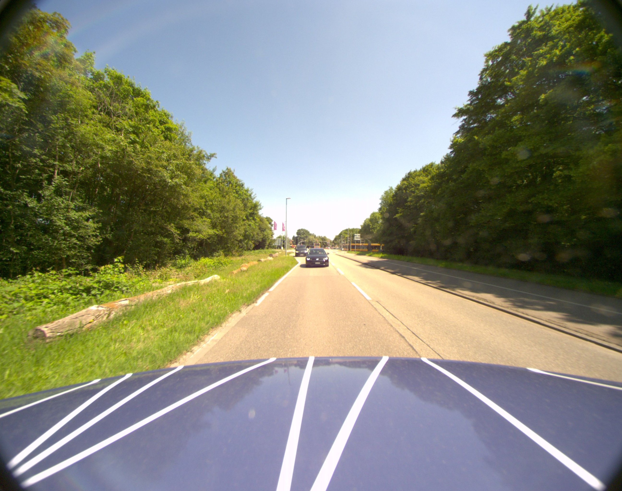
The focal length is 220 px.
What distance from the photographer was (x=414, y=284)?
9.81 metres

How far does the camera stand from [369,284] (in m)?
9.29

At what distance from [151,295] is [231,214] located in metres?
17.7

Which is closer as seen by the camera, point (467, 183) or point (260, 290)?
point (260, 290)

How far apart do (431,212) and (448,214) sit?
7198 millimetres

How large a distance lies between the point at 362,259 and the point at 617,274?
712 inches

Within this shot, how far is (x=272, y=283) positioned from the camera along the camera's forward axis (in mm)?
9305

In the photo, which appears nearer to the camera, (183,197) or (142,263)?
(183,197)

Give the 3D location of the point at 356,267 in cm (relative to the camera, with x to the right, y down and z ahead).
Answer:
(358, 155, 1759)

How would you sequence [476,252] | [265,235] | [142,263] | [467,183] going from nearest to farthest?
[142,263] < [467,183] < [476,252] < [265,235]

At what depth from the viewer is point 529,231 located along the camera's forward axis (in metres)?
14.8

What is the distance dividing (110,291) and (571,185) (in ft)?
54.3

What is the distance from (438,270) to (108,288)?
630 inches

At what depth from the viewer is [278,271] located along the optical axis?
12.4m

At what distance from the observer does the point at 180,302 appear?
19.1ft

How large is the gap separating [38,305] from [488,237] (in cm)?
2337

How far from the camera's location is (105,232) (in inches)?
423

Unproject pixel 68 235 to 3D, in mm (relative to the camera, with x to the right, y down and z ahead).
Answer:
(-9973, -515, 8959)

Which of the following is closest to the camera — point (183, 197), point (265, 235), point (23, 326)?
point (23, 326)

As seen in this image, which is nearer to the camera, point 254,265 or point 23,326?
point 23,326

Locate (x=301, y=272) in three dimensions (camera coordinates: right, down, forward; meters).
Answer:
(-0.69, 1.60, 14.07)

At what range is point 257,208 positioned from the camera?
31.4m

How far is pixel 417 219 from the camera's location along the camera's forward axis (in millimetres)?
36776
